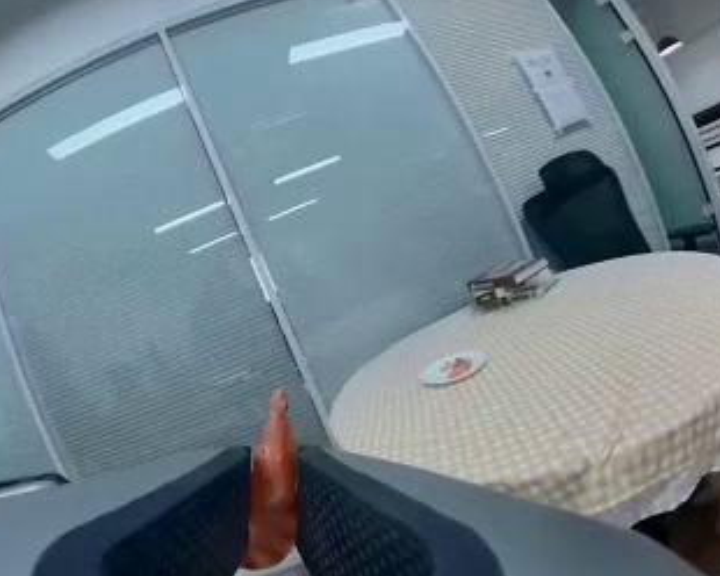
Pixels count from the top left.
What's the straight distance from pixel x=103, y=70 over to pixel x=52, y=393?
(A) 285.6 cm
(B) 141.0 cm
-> B
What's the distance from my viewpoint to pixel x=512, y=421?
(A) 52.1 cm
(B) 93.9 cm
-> A
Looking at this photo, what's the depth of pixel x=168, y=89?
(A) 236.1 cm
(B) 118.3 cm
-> B
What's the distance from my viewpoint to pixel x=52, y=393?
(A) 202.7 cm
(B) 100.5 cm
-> B
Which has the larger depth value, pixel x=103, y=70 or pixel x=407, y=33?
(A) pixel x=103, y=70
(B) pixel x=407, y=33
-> B
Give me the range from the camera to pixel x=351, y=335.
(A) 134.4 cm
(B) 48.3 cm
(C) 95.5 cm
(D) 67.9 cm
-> A
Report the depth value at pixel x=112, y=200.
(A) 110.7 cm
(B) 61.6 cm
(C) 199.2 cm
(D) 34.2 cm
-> A
